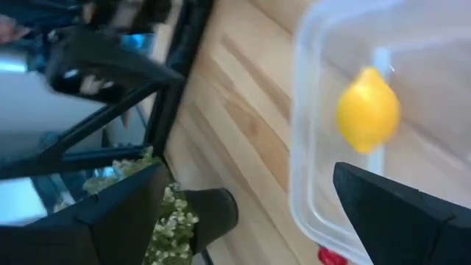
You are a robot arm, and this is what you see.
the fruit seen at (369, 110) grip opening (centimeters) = 5
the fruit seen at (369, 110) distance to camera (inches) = 7
